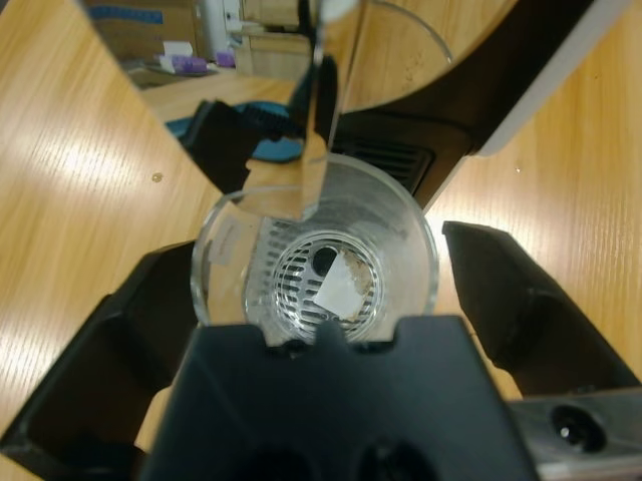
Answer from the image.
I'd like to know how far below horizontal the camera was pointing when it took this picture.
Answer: about 75°
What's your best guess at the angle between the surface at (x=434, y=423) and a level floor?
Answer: about 38°
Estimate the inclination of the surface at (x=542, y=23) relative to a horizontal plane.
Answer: about 85°
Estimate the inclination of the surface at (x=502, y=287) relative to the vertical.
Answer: about 3°
